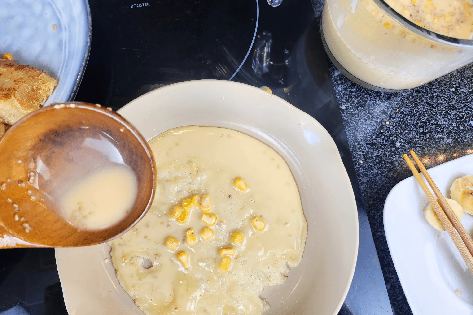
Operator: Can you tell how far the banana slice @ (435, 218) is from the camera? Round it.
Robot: 31 cm
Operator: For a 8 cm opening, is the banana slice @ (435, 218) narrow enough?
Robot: Yes
